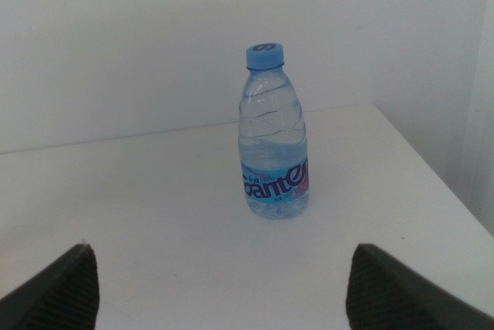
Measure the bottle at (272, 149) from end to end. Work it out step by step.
Real span ≈ 16.4 cm
Edge pixels: (264, 44), (278, 218)
Span in pixels = √((278 − 264)² + (218 − 44)²) = 175 px
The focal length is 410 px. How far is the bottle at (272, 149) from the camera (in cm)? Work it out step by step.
Distance = focal length × real span / span in pixels = 410 × 16.4 / 175 = 38.4 cm
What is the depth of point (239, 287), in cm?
34.2
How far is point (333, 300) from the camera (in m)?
0.32
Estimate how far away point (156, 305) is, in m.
0.34
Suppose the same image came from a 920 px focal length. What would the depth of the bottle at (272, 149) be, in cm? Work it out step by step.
Distance = focal length × real span / span in pixels = 920 × 16.4 / 175 = 86.2 cm
